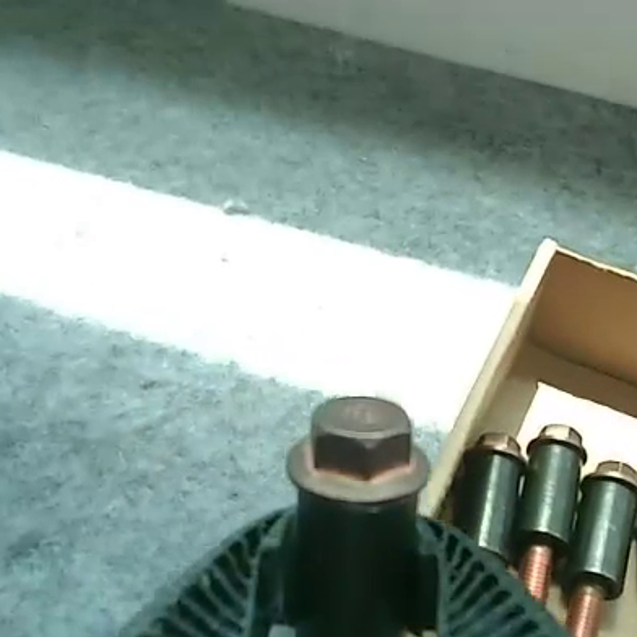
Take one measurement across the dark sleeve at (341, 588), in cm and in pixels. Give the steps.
Physical span ≈ 2.1 cm
Edges: (283, 588), (418, 588)
Span in pixels = 418 - 283 = 135 px
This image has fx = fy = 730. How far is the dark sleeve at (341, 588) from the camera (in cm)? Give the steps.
Distance = focal length · physical span / span in pixels = 730 · 2.1 / 135 = 11.4 cm
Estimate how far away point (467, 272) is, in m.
0.32
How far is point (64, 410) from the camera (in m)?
0.25
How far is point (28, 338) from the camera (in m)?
0.26
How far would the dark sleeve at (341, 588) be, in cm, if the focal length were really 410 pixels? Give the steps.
Distance = focal length · physical span / span in pixels = 410 · 2.1 / 135 = 6.4 cm
